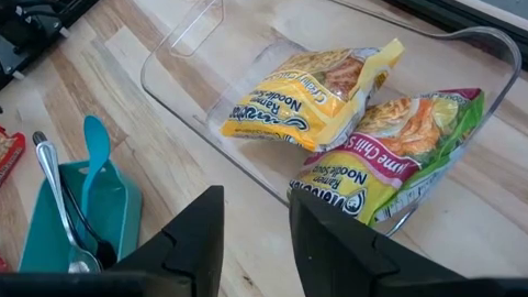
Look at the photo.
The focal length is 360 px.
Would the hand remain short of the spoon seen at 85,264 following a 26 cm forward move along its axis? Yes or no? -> no
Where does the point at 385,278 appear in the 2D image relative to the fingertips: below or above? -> below
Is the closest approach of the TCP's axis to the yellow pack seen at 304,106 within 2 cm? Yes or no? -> no
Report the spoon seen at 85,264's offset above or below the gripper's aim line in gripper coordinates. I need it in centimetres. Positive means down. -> 19
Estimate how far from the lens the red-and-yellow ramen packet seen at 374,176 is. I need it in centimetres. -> 22
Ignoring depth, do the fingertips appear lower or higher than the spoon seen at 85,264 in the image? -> higher
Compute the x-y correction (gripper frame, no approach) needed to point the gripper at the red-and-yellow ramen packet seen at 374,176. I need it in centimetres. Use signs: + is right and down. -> 8, 4
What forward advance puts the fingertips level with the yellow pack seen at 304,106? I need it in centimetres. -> 18
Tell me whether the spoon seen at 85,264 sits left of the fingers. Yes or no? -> yes
